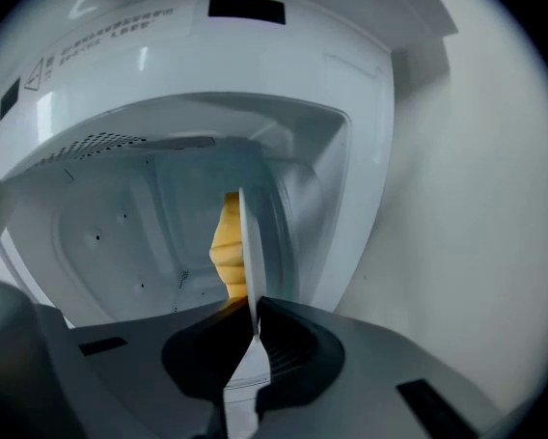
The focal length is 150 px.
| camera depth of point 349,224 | 0.071 meters |
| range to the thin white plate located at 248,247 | 0.095 meters |
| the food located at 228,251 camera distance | 0.095 meters |
